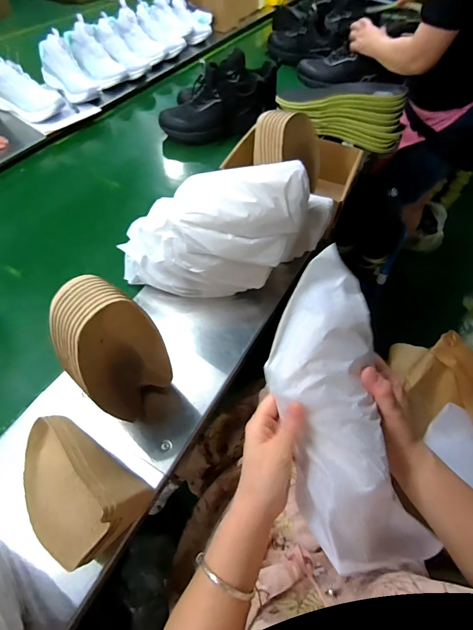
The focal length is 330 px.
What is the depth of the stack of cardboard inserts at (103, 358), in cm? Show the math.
Opposite edges: (63, 284), (166, 387)
Physical size ≈ 19.7 cm
Size in the image = √((166 - 63)² + (387 - 284)²) = 146 px
Distance from the camera = focal length × physical size / size in the image = 330 × 19.7 / 146 = 44.5 cm
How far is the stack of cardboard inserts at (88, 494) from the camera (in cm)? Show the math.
Opposite edges: (32, 425), (141, 517)
Physical size ≈ 17.6 cm
Size in the image = √((141 - 32)² + (517 - 425)²) = 143 px
Distance from the camera = focal length × physical size / size in the image = 330 × 17.6 / 143 = 40.6 cm
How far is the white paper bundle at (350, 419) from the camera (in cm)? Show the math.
Opposite edges: (323, 249), (417, 564)
Physical size ≈ 32.8 cm
Size in the image = √((417 - 323)² + (564 - 249)²) = 329 px
Distance from the camera = focal length × physical size / size in the image = 330 × 32.8 / 329 = 32.9 cm
